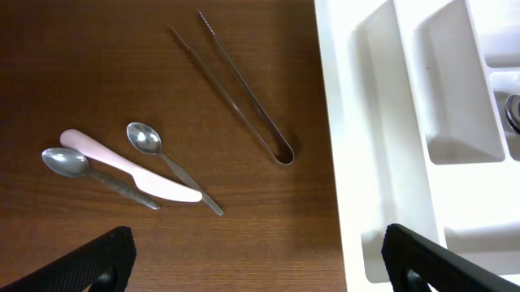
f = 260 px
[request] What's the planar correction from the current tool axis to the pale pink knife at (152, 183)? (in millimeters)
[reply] You'd move 118 millimeters to the left and 90 millimeters down.
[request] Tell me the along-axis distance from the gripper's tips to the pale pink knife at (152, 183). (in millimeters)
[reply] 169 millimeters in the pointing direction.
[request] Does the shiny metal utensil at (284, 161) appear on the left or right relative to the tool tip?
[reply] Right, as far as I can tell.
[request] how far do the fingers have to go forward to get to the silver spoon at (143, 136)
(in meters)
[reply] 0.187 meters in the pointing direction.
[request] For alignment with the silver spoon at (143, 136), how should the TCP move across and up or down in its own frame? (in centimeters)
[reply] Aligning the claw with the silver spoon at (143, 136) in gripper coordinates takes 12.6 centimeters to the left and 4.2 centimeters down.
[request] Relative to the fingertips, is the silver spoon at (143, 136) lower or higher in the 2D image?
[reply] In the 2D image, the silver spoon at (143, 136) appears higher than the fingertips.
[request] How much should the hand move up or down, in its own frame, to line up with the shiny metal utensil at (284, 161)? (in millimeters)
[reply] It's 74 millimeters down.
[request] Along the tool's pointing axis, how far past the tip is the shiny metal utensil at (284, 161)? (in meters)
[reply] 0.191 meters forward.
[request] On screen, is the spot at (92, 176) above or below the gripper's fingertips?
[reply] The spot at (92, 176) appears above the gripper's fingertips in the picture.
